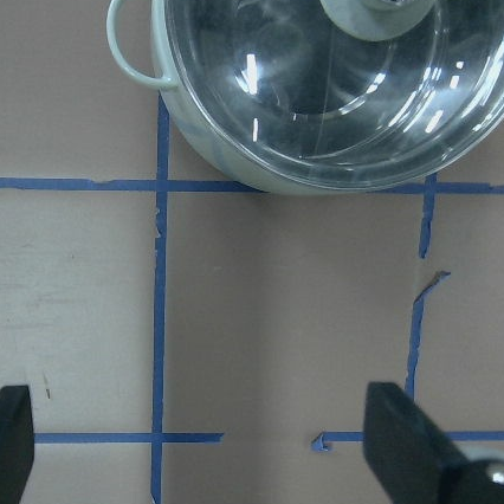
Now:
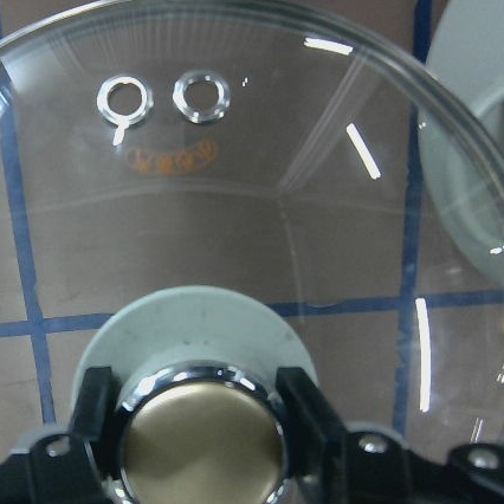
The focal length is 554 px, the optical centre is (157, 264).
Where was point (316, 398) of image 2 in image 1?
on the gripper
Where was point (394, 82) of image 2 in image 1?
out of view
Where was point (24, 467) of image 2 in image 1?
on the gripper
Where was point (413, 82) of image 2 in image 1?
out of view
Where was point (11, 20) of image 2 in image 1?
out of view
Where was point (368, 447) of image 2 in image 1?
on the gripper
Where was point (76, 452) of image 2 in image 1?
on the gripper
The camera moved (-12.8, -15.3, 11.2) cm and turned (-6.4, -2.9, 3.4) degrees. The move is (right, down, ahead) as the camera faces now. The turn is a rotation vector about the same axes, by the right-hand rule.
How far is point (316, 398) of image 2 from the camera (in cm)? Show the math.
In image 1: it moves with the camera, so can't triangulate
Estimated depth: about 13.2 cm
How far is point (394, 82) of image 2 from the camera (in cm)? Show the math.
In image 1: out of view, so can't triangulate
Estimated depth: about 19.4 cm
